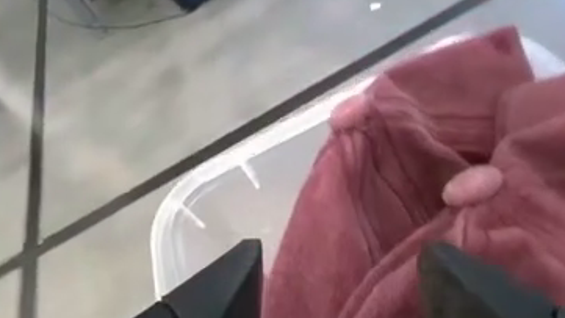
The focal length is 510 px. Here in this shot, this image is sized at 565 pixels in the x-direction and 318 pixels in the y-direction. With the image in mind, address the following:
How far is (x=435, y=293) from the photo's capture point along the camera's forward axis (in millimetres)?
89

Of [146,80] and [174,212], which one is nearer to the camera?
[174,212]

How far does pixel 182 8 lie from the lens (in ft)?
8.858

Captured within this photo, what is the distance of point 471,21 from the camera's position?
5.959 feet

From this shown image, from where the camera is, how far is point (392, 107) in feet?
0.564

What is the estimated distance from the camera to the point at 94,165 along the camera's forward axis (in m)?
2.139

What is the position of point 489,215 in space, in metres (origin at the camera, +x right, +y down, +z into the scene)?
(0.059, 0.016, 0.144)

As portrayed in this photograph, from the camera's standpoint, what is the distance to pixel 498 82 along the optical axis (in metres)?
0.183

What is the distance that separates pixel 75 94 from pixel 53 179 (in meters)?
0.587

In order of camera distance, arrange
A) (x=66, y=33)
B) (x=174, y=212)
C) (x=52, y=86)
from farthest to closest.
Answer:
(x=66, y=33) > (x=52, y=86) > (x=174, y=212)

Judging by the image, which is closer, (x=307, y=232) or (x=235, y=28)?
(x=307, y=232)

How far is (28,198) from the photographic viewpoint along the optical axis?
218.0 centimetres

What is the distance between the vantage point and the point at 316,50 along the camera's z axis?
2.045 meters

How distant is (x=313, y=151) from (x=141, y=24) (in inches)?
107.86

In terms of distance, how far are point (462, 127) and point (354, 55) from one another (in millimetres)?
1808

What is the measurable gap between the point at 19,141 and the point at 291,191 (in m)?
2.626

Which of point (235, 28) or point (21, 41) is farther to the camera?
point (21, 41)

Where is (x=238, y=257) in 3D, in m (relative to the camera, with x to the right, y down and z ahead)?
(-0.008, 0.019, 0.095)

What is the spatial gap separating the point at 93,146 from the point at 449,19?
5.103 ft

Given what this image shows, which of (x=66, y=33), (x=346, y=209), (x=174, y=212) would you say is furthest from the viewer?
(x=66, y=33)

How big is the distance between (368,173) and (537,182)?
50mm

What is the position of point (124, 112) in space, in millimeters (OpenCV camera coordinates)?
(-716, -212, 2311)

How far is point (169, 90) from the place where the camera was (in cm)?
227.8
